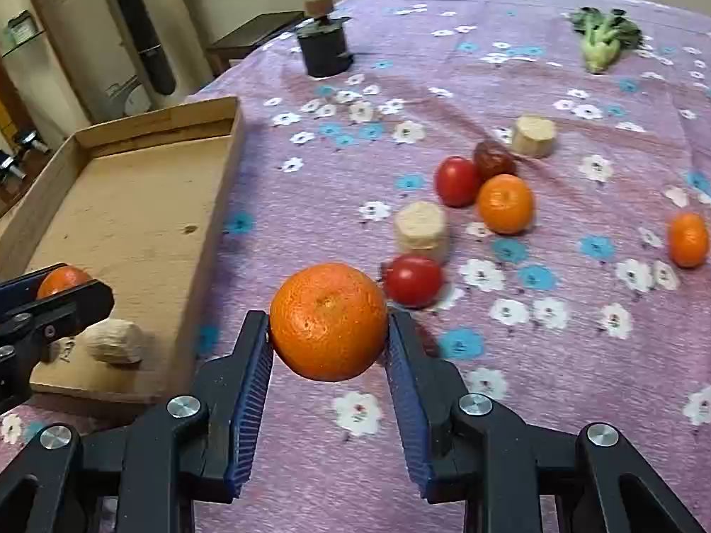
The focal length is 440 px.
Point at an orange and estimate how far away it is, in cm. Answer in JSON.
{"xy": [327, 313], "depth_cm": 11.0}
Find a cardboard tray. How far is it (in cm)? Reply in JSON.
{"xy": [130, 201], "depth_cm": 37.0}
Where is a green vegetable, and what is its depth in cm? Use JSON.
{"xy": [603, 35], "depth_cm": 38.7}
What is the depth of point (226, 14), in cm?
196.2
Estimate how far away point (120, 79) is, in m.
2.095
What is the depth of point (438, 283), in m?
0.228
